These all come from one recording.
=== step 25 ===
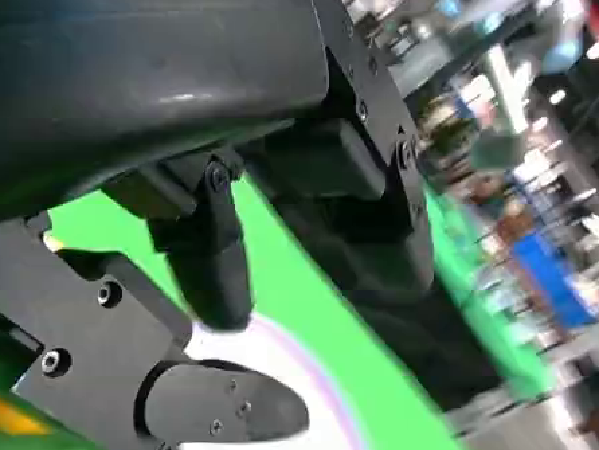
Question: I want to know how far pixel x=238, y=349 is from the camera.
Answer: 403 millimeters.

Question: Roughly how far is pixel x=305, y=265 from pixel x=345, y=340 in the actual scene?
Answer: 111 millimeters.

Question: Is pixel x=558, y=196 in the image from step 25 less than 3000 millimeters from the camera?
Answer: No.

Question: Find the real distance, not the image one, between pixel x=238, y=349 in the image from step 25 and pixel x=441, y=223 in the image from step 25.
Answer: 923 millimeters.

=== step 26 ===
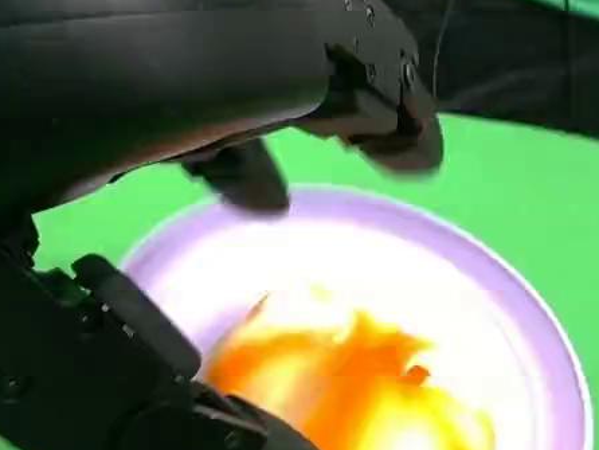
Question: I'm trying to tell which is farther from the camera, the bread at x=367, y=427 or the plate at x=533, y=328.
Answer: The plate.

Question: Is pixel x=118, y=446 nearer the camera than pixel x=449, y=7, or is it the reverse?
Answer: Pixel x=118, y=446.

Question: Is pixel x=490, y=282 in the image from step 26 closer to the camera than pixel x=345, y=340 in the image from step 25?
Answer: Yes.

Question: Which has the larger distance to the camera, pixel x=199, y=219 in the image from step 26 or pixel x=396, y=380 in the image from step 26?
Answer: Pixel x=199, y=219 in the image from step 26.

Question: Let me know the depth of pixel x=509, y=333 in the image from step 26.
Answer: 243 millimeters.

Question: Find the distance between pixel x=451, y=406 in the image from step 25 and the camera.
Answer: 1150 millimeters.

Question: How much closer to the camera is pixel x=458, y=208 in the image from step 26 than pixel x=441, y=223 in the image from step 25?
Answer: 877 millimeters.

